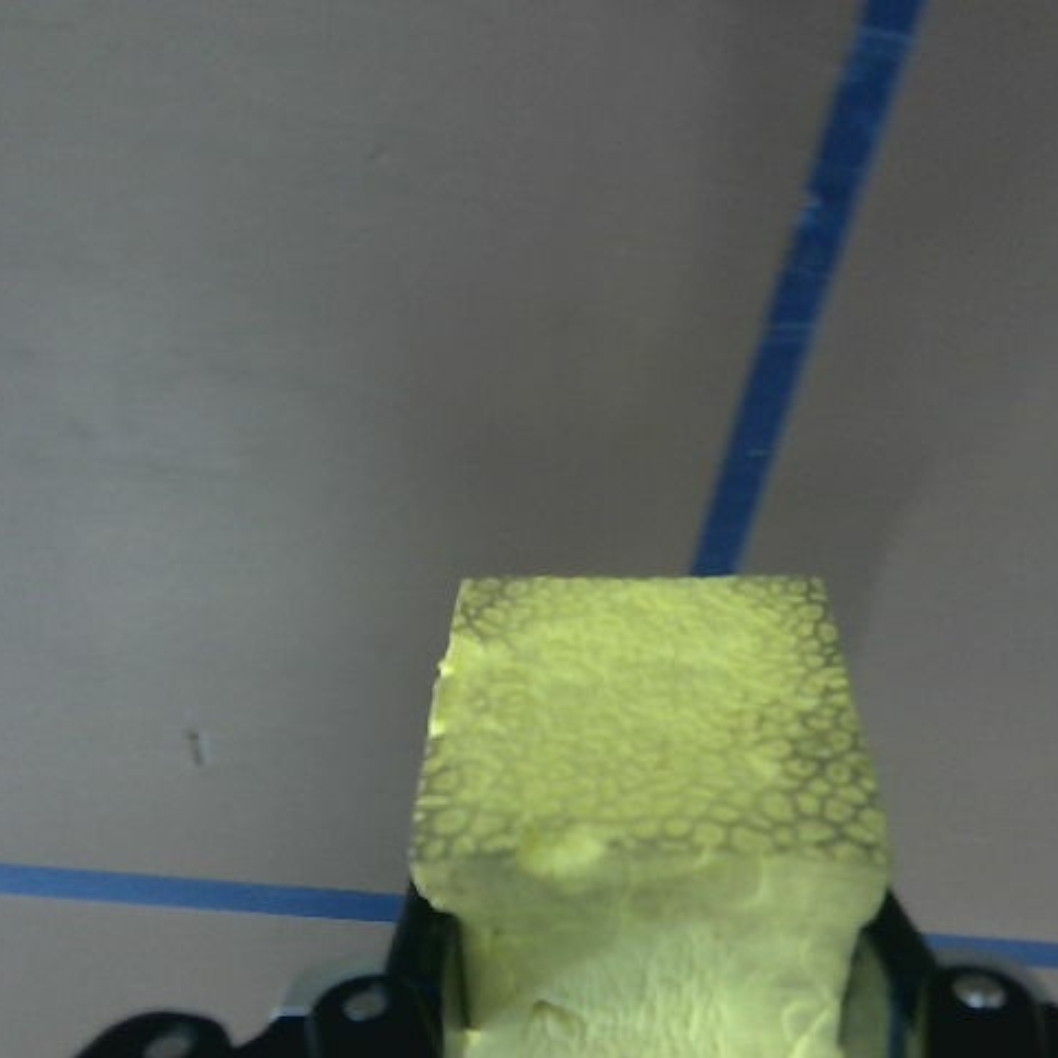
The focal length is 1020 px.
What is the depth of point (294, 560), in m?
0.205
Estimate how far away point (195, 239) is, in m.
0.175
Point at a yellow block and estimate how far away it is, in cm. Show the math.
Pixel: (651, 772)
Edge pixels: (413, 816), (882, 816)
Size in pixels = 882 - 413 = 469 px
Physical size ~ 5.8 cm
Depth = focal length * physical size / size in pixels = 1020 * 5.8 / 469 = 12.6 cm
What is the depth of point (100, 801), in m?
0.230
